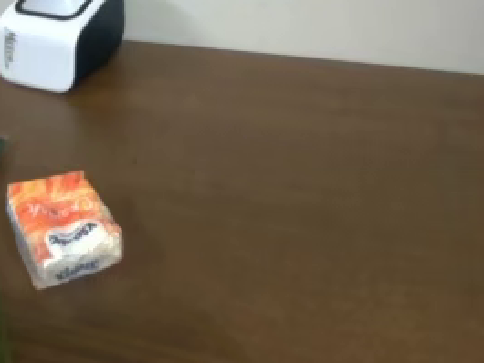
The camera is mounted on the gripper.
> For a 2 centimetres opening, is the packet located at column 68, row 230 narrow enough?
No.
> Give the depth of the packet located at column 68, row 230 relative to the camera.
0.338 metres.
